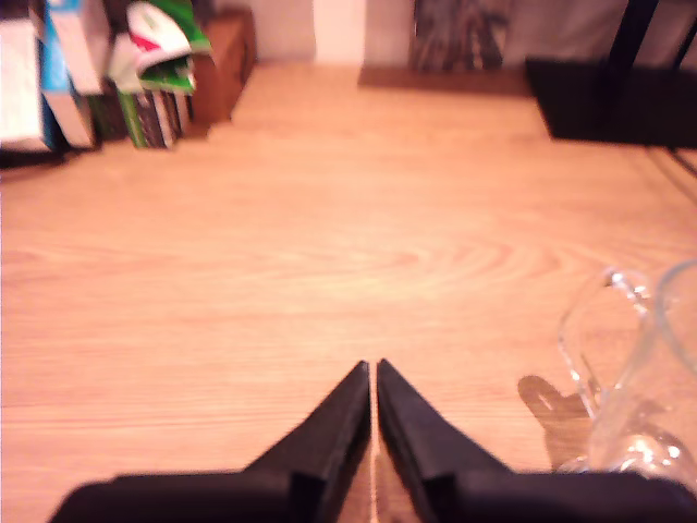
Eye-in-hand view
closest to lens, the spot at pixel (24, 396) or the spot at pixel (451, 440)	the spot at pixel (451, 440)
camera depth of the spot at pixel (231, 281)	11.3 in
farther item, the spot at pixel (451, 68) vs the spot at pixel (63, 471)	the spot at pixel (451, 68)
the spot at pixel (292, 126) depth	17.0 in
